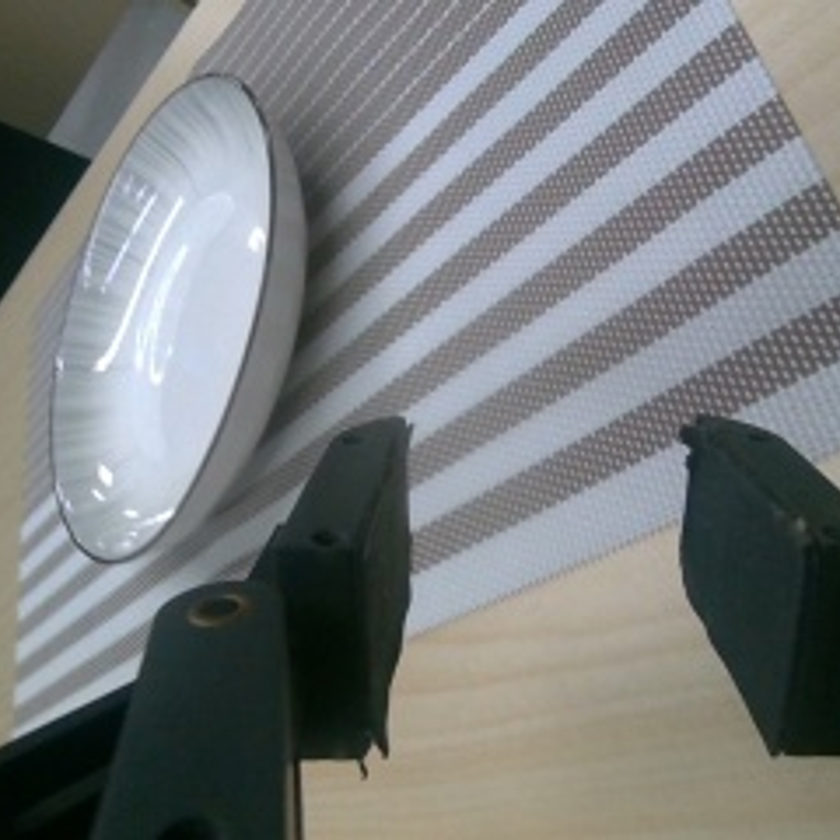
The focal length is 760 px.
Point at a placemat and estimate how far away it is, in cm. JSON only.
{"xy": [596, 274], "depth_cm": 17.9}
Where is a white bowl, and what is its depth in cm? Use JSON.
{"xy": [187, 288], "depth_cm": 32.2}
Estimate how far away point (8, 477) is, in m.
0.473
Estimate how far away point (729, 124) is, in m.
0.162
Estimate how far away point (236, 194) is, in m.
0.302
